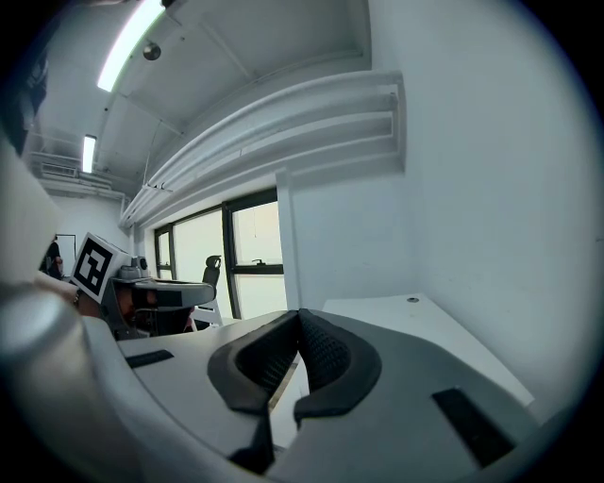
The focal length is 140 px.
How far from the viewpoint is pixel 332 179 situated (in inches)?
42.63

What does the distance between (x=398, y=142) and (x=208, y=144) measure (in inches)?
59.53

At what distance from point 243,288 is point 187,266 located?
4.181ft

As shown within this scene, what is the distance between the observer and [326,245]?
1092mm

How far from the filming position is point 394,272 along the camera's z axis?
934mm

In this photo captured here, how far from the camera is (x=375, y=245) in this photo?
38.65 inches

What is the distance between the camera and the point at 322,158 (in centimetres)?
110.9

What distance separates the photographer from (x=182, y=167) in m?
1.12

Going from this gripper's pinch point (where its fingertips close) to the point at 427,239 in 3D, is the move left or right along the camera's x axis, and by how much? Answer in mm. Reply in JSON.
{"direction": "right", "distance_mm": 778}

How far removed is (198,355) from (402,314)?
784 millimetres

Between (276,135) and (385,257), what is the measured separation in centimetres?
127.9

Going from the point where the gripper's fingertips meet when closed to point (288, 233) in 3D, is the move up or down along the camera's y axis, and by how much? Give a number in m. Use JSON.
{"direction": "up", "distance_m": 0.092}

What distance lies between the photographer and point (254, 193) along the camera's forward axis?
1570mm

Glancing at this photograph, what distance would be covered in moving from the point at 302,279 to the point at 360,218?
666mm

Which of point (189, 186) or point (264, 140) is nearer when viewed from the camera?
point (264, 140)

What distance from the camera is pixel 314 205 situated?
3.687 feet

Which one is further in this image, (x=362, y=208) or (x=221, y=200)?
(x=221, y=200)

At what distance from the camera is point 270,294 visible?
1.57 metres

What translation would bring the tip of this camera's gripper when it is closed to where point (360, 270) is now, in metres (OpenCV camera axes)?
(0.442, 0.187, 0.905)

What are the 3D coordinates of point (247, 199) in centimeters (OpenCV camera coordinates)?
(-64.2, -46.0, 159.6)

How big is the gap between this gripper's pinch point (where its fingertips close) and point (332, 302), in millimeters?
834

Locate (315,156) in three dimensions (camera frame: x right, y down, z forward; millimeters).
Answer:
(118, -710, 1127)

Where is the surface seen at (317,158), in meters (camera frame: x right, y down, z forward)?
(0.133, -0.679, 1.122)

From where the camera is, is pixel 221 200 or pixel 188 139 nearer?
pixel 188 139

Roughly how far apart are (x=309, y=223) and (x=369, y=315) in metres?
0.78
